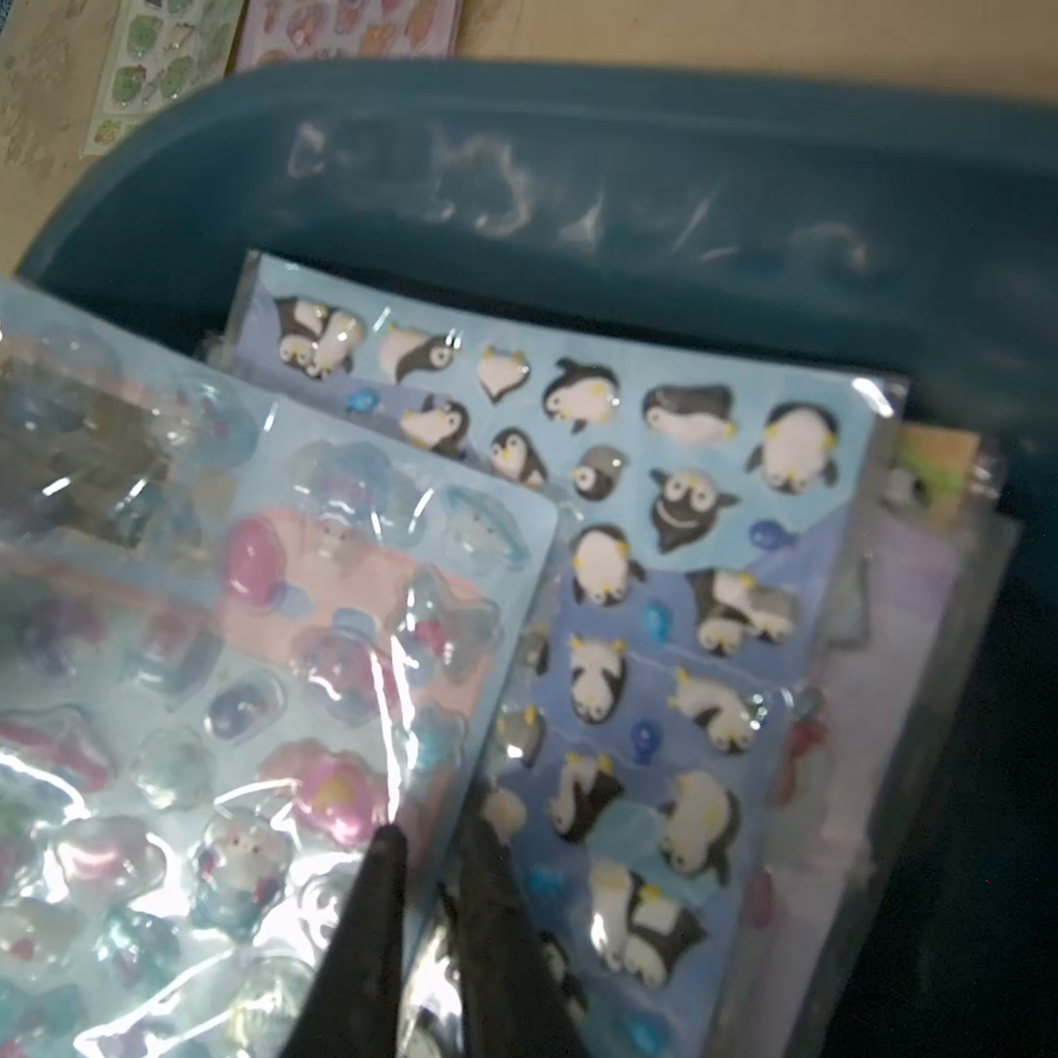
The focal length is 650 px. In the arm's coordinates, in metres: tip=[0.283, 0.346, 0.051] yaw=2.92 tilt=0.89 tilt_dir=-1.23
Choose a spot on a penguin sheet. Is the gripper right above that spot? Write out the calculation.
Penguin sheet: at (673, 580)
Spot straight below the gripper: (438, 873)
Error right in the image: about 0.037 m
Error up in the image: about 0.038 m
Image right, in the arm's axes = (cos(yaw), sin(yaw)) = (cos(2.92), sin(2.92)) = (-0.976, 0.220)
Image up, in the arm's axes = (-sin(yaw), cos(yaw)) = (-0.220, -0.976)
Move = error right * image right + error up * image up = 0.037 * (-0.976, 0.220) + 0.038 * (-0.220, -0.976) = (-0.044, -0.029) m
Goal = tip + move = (0.283, 0.346) + (-0.044, -0.029) = (0.239, 0.317) m
Distance to move = sqrt((-0.044)^2 + (-0.029)^2) = 0.053 m
Lined up (within 0.02 m)? 0.053 >= 0.02, so no
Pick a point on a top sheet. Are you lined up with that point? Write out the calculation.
Top sheet: at (172, 679)
Spot straight below the gripper: (438, 873)
Error right in the image: about -0.040 m
Error up in the image: about 0.025 m
Image right, in the arm's axes = (cos(yaw), sin(yaw)) = (cos(2.92), sin(2.92)) = (-0.976, 0.220)
Image up, in the arm's axes = (-sin(yaw), cos(yaw)) = (-0.220, -0.976)
Move = error right * image right + error up * image up = -0.040 * (-0.976, 0.220) + 0.025 * (-0.220, -0.976) = (0.034, -0.033) m
Goal = tip + move = (0.283, 0.346) + (0.034, -0.033) = (0.317, 0.313) m
Distance to move = sqrt(0.034^2 + (-0.033)^2) = 0.047 m
Lined up (within 0.02 m)? 0.047 >= 0.02, so no
